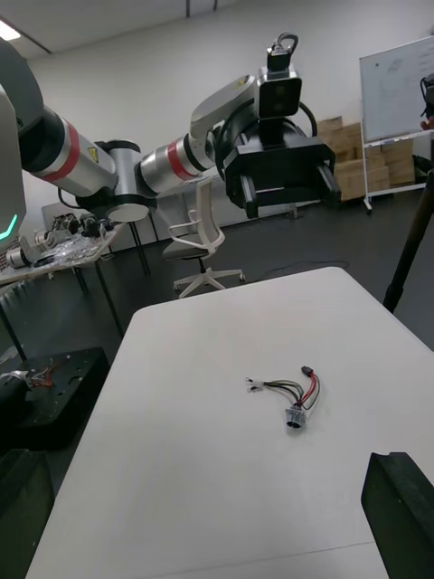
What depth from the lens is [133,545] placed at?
18.77 inches

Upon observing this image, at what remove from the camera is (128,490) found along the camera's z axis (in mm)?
562

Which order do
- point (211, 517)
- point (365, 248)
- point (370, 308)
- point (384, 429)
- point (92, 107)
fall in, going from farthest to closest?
point (92, 107) > point (365, 248) > point (370, 308) > point (384, 429) > point (211, 517)

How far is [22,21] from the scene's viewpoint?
329.8cm

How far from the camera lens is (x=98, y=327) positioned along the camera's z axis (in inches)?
109.41

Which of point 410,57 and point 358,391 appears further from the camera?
point 410,57

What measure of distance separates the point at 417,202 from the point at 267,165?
425.7 centimetres

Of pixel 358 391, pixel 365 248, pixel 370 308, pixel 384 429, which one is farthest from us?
pixel 365 248

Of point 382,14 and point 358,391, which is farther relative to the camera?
point 382,14

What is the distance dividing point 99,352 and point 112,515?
1.705 meters

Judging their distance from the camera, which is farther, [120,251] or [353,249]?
[120,251]

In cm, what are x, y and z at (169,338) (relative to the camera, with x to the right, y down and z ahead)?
(-12.0, 13.6, 100.5)

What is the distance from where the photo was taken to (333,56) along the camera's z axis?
4033 millimetres

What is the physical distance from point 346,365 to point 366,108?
12.738ft

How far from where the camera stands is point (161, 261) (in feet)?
13.211

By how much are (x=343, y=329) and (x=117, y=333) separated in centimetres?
205.8

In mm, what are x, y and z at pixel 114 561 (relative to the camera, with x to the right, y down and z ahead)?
(-129, 358, 464)

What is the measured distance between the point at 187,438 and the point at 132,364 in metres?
0.335

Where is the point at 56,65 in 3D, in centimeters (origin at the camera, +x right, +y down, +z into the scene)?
(-181.6, -262.9, 410.6)

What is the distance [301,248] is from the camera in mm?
3474

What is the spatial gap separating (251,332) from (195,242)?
1900 mm

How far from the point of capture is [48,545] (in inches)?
20.00

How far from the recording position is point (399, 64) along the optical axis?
3.459 metres
